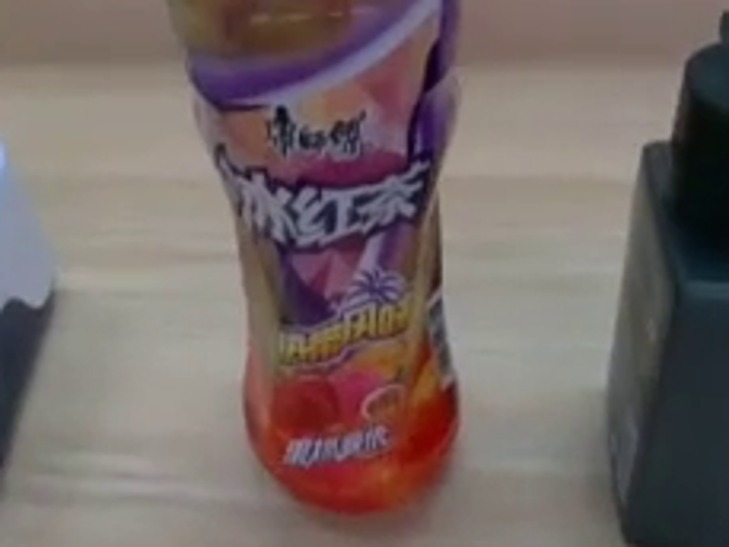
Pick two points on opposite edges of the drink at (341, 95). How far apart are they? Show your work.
True size ≈ 5.7 cm
Endpoints: (192, 95), (456, 95)
Apparent size = 456 − 192 = 264 px
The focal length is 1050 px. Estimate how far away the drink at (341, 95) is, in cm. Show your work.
Depth = focal length × true size ÷ apparent size = 1050 × 5.7 ÷ 264 = 22.7 cm
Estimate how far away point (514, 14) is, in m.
0.529
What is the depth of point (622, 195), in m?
0.420
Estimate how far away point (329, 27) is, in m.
0.199
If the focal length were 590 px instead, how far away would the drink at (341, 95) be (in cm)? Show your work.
Depth = focal length × true size ÷ apparent size = 590 × 5.7 ÷ 264 = 12.7 cm
